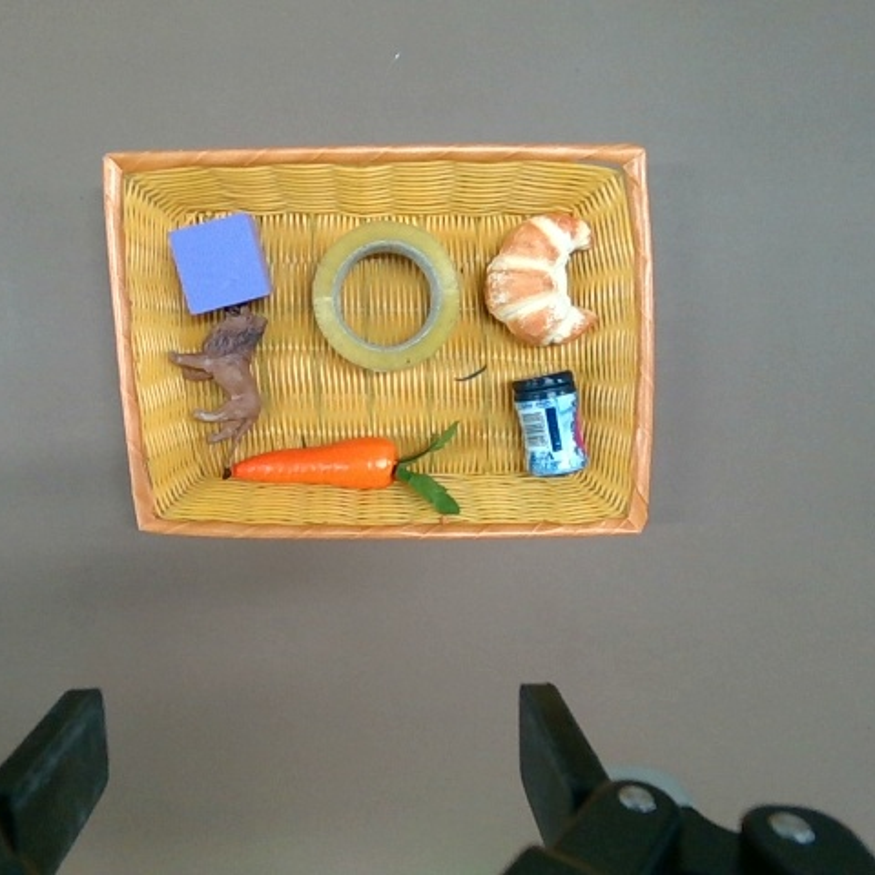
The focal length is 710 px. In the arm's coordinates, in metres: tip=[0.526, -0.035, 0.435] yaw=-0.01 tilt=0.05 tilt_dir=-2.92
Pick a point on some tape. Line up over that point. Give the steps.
Tape: pixel (380, 237)
Where the gripper would land: (365, 451)
Gap right in the picture ≈ 0.013 m
Gap up in the picture ≈ 0.164 m
Picture right, in the arm's axes = (cos(yaw), sin(yaw)) = (cos(-0.01), sin(-0.01)) = (1.000, -0.010)
Picture up, in the arm's axes = (-sin(yaw), cos(yaw)) = (0.010, 1.000)
Move = gap right · picture right + gap up · picture up = 0.013 · (1.000, -0.010) + 0.164 · (0.010, 1.000) = (0.015, 0.164) m
Target = tip + move = (0.526, -0.035) + (0.015, 0.164) = (0.541, 0.129) m
Distance to move = √(0.015² + 0.164²) = 0.165 m
Lined up to begin with (within 0.02 m)? 0.165 ≥ 0.02, so no
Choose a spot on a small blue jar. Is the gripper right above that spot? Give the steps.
Small blue jar: pixel (545, 400)
Where the gripper would land: (365, 451)
Gap right in the picture ≈ 0.140 m
Gap up in the picture ≈ 0.040 m
Picture right, in the arm's axes = (cos(yaw), sin(yaw)) = (cos(-0.01), sin(-0.01)) = (1.000, -0.010)
Picture up, in the arm's axes = (-sin(yaw), cos(yaw)) = (0.010, 1.000)
Move = gap right · picture right + gap up · picture up = 0.140 · (1.000, -0.010) + 0.040 · (0.010, 1.000) = (0.140, 0.039) m
Target = tip + move = (0.526, -0.035) + (0.140, 0.039) = (0.666, 0.004) m
Distance to move = √(0.140² + 0.039²) = 0.145 m
Lined up (within 0.02 m)? 0.145 ≥ 0.02, so no
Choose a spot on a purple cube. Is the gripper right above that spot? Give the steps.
Purple cube: pixel (217, 254)
Where the gripper would land: (365, 451)
Gap right in the picture ≈ -0.102 m
Gap up in the picture ≈ 0.150 m
Picture right, in the arm's axes = (cos(yaw), sin(yaw)) = (cos(-0.01), sin(-0.01)) = (1.000, -0.010)
Picture up, in the arm's axes = (-sin(yaw), cos(yaw)) = (0.010, 1.000)
Move = gap right · picture right + gap up · picture up = -0.102 · (1.000, -0.010) + 0.150 · (0.010, 1.000) = (-0.100, 0.151) m
Target = tip + move = (0.526, -0.035) + (-0.100, 0.151) = (0.426, 0.116) m
Distance to move = √((-0.100)² + 0.151²) = 0.181 m
Lined up (within 0.02 m)? 0.181 ≥ 0.02, so no
